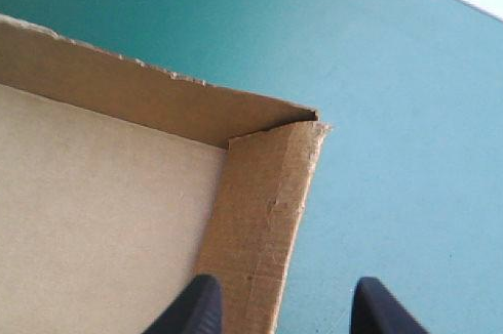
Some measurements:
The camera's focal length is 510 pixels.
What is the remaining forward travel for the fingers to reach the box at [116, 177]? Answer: 23.3 cm
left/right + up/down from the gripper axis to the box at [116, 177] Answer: Left 11.9 cm and down 5.3 cm
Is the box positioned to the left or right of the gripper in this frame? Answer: Left
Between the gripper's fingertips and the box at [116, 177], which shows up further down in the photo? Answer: The gripper's fingertips
